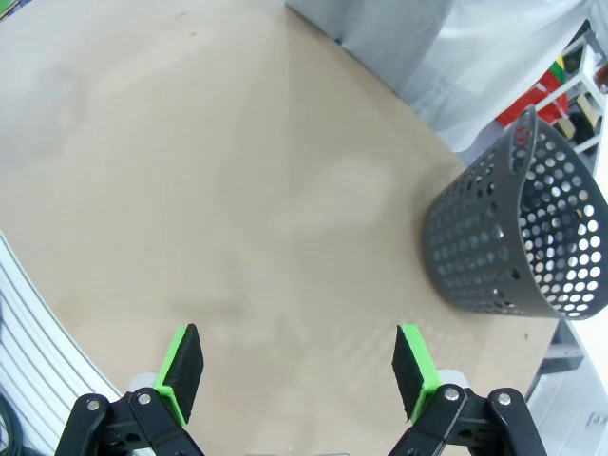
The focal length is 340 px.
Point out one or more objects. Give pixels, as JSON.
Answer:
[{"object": "mesh basket", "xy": [513, 237]}]

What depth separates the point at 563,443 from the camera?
1.01 metres

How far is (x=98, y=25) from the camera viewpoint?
1.401ft

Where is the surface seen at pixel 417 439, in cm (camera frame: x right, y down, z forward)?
(2.9, 5.2, 7.4)

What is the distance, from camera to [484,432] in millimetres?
81

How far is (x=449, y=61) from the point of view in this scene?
18.26 inches

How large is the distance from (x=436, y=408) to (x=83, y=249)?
40.7 centimetres

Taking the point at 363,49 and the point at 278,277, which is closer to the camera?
the point at 278,277

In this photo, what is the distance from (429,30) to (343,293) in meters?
0.38

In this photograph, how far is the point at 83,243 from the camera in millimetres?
356

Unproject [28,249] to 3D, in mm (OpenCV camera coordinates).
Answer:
(-347, 16, 332)

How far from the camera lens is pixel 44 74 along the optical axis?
0.39 meters

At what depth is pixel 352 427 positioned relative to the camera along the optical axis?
387 mm

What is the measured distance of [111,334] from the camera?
34.2 centimetres

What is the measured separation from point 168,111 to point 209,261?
215mm

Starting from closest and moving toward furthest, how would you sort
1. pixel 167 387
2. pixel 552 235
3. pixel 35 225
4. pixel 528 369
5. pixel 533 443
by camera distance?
pixel 533 443 < pixel 167 387 < pixel 35 225 < pixel 552 235 < pixel 528 369

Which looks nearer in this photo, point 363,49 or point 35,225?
point 35,225

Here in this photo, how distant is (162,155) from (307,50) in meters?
0.29
